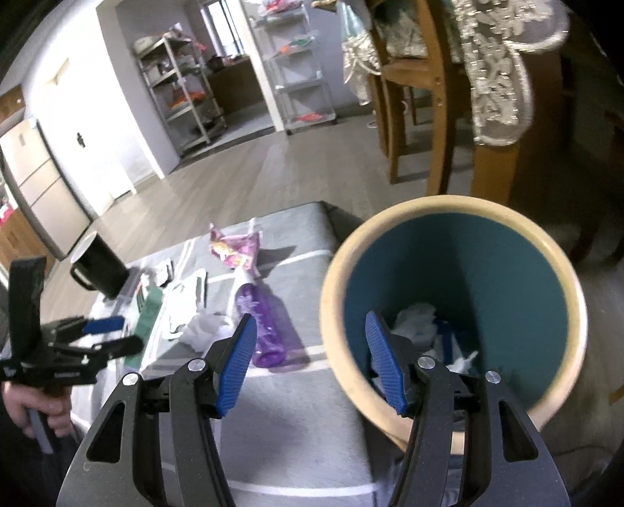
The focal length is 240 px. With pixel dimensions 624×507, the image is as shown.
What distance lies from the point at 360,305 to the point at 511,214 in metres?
0.21

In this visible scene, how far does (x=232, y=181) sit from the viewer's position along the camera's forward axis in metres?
1.12

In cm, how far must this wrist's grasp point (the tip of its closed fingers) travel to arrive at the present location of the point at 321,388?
8.4

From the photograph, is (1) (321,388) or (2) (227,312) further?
(2) (227,312)

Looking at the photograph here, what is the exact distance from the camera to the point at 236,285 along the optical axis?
254 millimetres

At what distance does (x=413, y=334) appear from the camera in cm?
31.5

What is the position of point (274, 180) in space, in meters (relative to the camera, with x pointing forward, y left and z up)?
(0.988, 0.166, 0.331)

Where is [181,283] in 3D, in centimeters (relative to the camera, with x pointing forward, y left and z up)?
(31.3, 19.4, -3.9)

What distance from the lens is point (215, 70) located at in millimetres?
2439

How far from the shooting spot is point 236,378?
8.1cm

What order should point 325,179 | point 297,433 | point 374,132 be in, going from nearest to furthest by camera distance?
point 297,433, point 325,179, point 374,132

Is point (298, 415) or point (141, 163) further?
point (141, 163)

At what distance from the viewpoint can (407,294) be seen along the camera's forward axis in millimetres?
334

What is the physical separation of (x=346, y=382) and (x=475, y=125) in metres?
0.36

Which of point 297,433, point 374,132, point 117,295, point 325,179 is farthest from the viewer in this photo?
point 374,132

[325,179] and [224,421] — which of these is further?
[325,179]

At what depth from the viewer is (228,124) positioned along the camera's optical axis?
247.4cm

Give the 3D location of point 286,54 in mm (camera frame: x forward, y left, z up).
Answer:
(1042, 157, 1211)

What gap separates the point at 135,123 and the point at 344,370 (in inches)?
89.04

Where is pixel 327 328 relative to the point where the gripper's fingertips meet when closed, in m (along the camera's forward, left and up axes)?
(0.048, -0.010, -0.017)

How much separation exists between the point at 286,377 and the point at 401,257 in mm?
192

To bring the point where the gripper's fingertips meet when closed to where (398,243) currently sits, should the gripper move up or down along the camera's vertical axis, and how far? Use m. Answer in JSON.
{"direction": "up", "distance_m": 0.053}

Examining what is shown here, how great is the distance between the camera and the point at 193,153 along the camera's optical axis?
198.1 centimetres

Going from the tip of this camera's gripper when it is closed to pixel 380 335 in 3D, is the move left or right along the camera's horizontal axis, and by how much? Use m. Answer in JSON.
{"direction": "right", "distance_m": 0.028}

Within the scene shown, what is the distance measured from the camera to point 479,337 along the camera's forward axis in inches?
12.46

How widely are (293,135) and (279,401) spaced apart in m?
1.52

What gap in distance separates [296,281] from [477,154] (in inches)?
12.87
